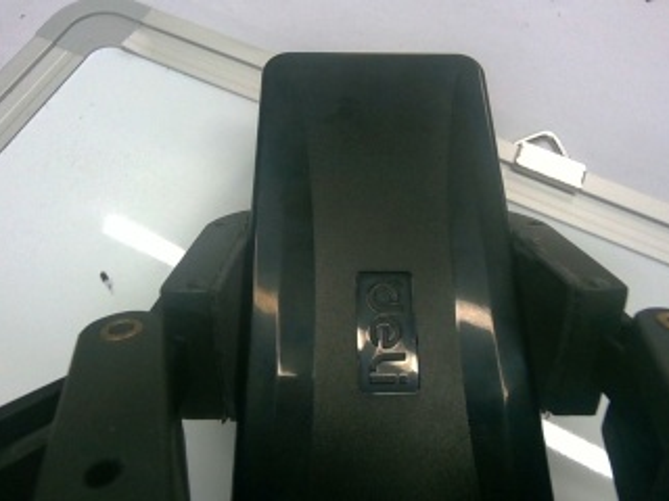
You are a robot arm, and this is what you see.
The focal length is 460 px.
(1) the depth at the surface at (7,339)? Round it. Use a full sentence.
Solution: Seen from the camera, the surface at (7,339) lies at a depth of 11 cm.
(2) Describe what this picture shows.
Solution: A dark gripper is around a black Deli-branded object above a whiteboard with a pale frame and a small dark mark on its surface.
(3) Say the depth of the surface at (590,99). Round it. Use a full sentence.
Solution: From the look of it, the surface at (590,99) is 15 cm from the camera.
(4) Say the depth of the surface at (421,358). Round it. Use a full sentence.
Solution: The surface at (421,358) lies at roughly 7 cm from the camera.
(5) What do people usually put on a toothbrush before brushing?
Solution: Toothpaste
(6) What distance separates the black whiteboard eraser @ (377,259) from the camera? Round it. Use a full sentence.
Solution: The distance between the camera and the black whiteboard eraser @ (377,259) comes out to 8 cm.
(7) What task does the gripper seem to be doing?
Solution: It seems to be wiping a whiteboard with an eraser.
